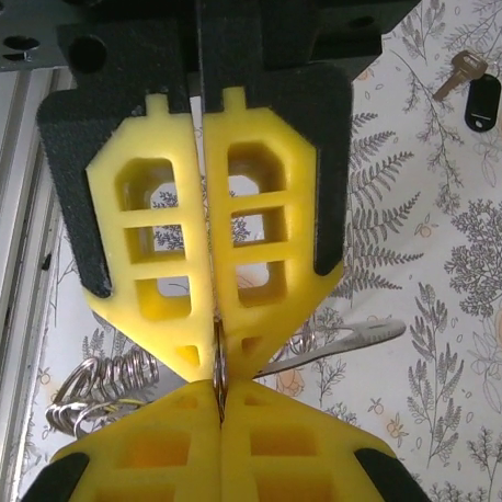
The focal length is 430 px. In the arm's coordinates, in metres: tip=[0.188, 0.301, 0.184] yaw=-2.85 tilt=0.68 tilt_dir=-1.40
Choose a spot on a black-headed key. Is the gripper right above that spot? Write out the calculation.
Black-headed key: pixel (477, 94)
Spot straight below the gripper: (191, 363)
Offset right in the image: about 0.211 m
Offset up in the image: about 0.185 m
Image right, in the arm's axes = (cos(yaw), sin(yaw)) = (cos(-2.85), sin(-2.85)) = (-0.958, -0.287)
Image up, in the arm's axes = (-sin(yaw), cos(yaw)) = (0.287, -0.958)
Move = offset right * image right + offset up * image up = 0.211 * (-0.958, -0.287) + 0.185 * (0.287, -0.958) = (-0.149, -0.238) m
Goal = tip + move = (0.188, 0.301) + (-0.149, -0.238) = (0.039, 0.063) m
Distance to move = sqrt((-0.149)^2 + (-0.238)^2) = 0.281 m
Lined up (within 0.02 m)? 0.281 >= 0.02, so no
